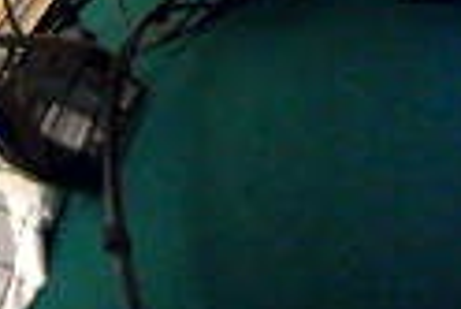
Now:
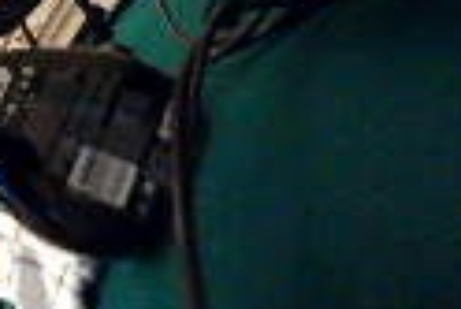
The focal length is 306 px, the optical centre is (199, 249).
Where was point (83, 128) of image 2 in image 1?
[54, 92]
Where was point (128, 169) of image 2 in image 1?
[84, 122]
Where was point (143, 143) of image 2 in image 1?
[97, 104]
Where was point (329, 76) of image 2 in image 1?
[228, 57]
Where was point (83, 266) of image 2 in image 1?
[45, 206]
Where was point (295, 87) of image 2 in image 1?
[206, 66]
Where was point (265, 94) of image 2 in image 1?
[187, 72]
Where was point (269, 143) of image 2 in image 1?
[184, 104]
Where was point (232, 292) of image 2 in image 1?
[151, 203]
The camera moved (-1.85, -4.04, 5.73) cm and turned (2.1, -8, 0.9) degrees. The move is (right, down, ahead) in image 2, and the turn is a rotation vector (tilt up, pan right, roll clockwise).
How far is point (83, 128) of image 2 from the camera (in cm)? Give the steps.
Match in image 1: (54, 92)
Lens distortion: too large to triangulate
Depth ≈ 13.4 cm
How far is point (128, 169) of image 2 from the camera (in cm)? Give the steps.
Match in image 1: (84, 122)
Lens distortion: too large to triangulate
Depth ≈ 15.3 cm
